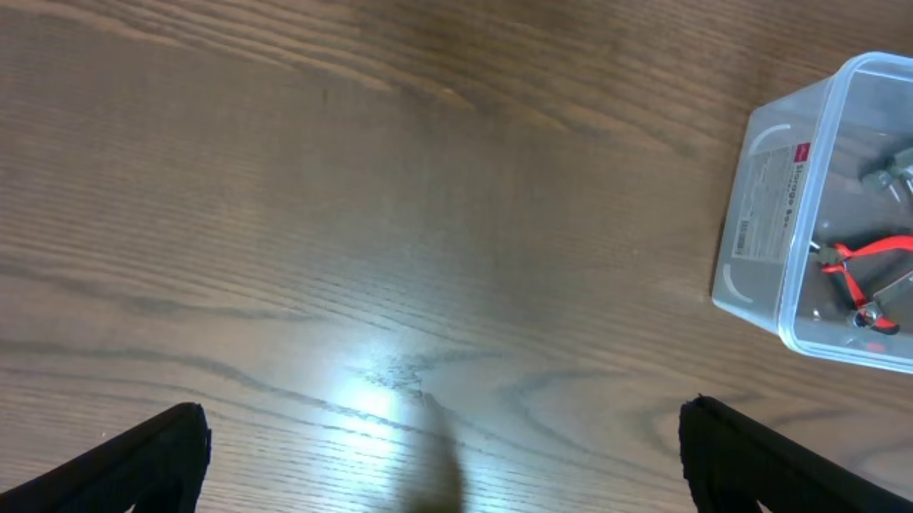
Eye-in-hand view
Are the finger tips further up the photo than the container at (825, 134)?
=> No.
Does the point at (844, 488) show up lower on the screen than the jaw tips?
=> Yes.
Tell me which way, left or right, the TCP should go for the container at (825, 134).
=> Right.
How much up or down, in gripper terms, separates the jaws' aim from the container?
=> Up 19mm.
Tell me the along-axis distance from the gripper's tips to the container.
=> 215mm.
